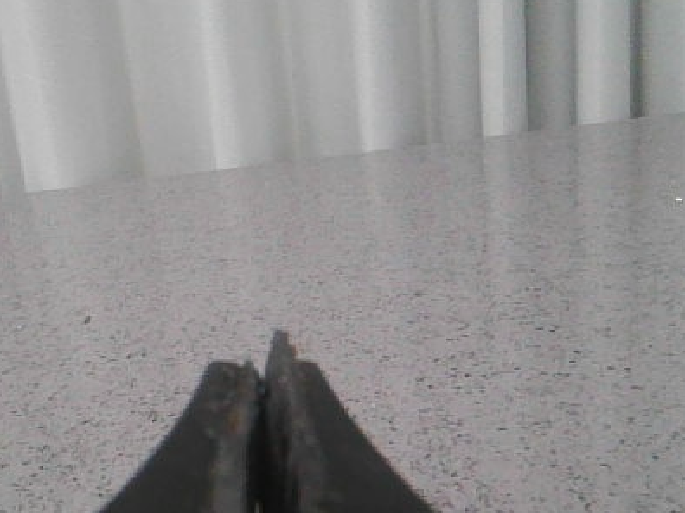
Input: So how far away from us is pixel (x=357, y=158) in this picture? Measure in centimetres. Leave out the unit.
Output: 74.6
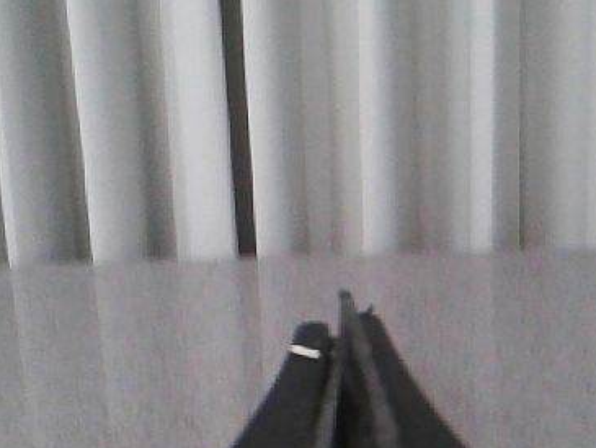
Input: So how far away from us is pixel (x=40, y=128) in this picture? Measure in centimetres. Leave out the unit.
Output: 83.1
